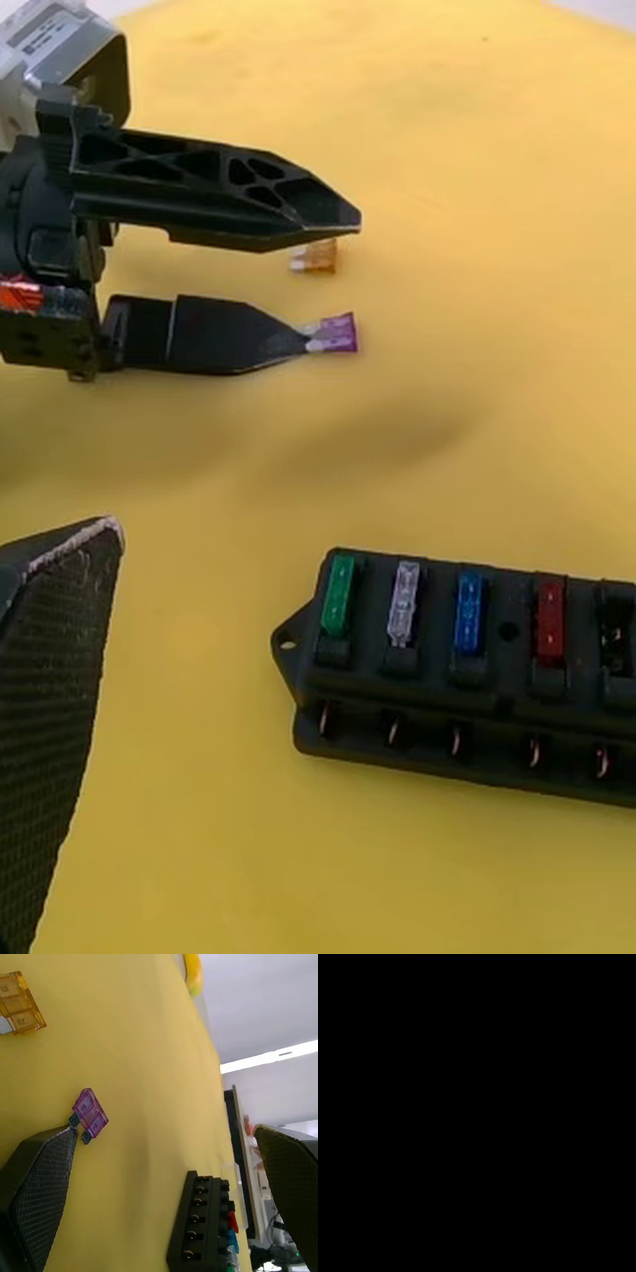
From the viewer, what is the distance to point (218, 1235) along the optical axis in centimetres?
17.2

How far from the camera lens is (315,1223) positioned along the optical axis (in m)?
0.068

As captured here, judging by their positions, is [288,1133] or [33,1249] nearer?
[33,1249]

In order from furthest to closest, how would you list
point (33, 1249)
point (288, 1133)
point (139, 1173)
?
point (139, 1173), point (288, 1133), point (33, 1249)

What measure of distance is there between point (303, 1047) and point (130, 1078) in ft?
4.209

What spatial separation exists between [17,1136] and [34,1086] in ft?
0.064

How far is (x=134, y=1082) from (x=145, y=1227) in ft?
0.277

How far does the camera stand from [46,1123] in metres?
0.088

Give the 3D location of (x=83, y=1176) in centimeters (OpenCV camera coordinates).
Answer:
(-3.0, 2.5, 10.0)

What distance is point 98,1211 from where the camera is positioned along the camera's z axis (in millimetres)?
103

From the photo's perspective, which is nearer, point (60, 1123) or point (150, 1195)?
point (60, 1123)

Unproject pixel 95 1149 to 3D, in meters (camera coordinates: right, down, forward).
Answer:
(-0.028, 0.016, 0.112)

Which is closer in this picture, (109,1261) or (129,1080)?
(109,1261)

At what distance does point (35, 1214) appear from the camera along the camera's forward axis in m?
0.061

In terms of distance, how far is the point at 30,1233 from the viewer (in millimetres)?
58

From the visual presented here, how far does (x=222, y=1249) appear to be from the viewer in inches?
6.47

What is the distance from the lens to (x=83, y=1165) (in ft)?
0.334

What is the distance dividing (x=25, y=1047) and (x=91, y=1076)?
0.036 meters

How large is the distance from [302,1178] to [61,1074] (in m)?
0.089

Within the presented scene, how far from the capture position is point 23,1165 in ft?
0.198

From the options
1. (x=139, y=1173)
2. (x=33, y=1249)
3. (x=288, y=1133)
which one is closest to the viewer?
(x=33, y=1249)

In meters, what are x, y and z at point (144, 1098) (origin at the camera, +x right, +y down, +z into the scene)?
(-0.010, -0.010, 0.174)

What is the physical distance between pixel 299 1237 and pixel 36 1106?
0.090 metres
